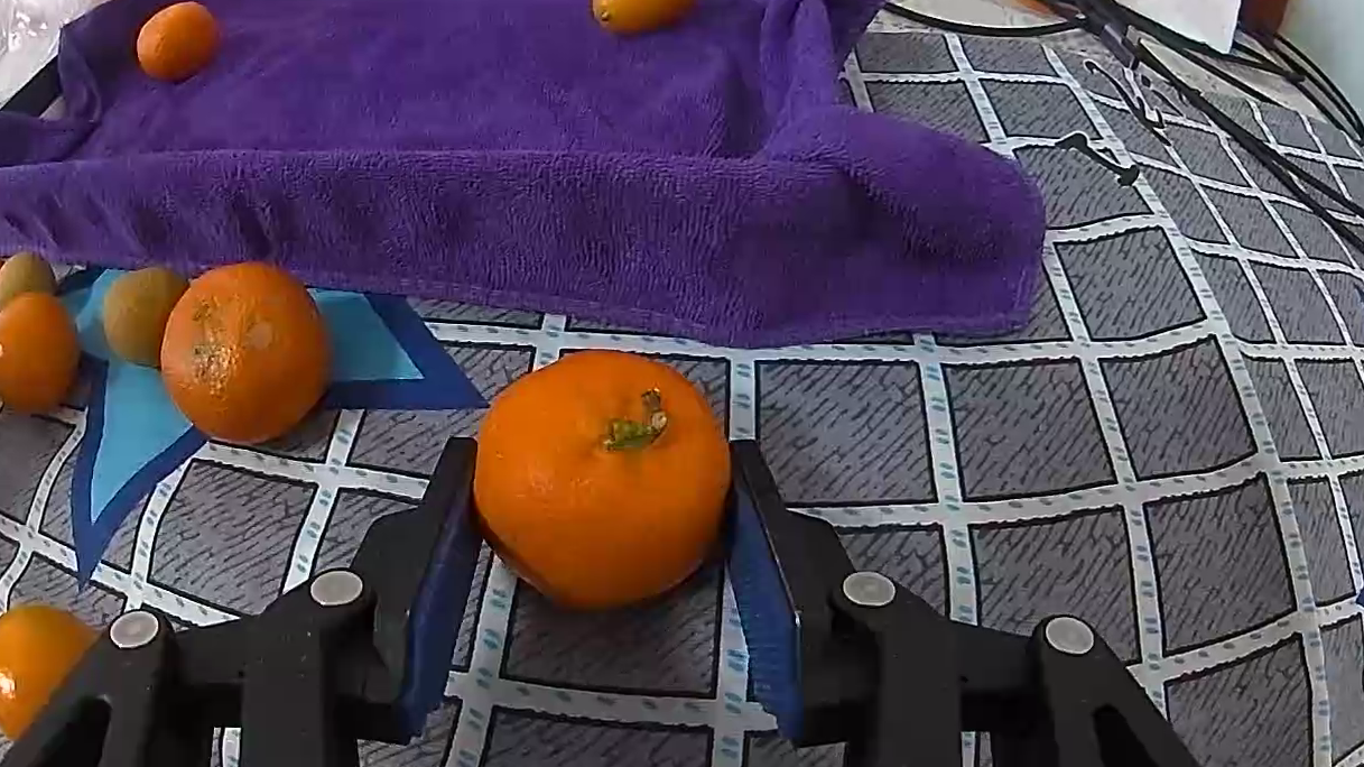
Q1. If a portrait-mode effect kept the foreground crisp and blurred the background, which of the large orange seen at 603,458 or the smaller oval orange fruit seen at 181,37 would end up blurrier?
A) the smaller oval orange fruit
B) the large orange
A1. A)

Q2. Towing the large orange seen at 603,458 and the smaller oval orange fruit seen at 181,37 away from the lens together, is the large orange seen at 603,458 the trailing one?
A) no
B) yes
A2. B)

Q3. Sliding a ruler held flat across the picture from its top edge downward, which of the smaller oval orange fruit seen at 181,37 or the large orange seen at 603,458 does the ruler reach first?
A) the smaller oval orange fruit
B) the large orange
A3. A)

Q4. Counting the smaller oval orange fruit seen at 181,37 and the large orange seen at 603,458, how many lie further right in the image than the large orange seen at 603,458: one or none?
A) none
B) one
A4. A)

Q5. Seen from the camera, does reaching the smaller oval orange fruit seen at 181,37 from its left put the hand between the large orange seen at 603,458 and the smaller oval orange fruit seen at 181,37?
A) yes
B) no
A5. B)

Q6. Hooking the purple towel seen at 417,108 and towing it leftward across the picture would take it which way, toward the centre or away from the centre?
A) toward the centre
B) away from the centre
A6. B)

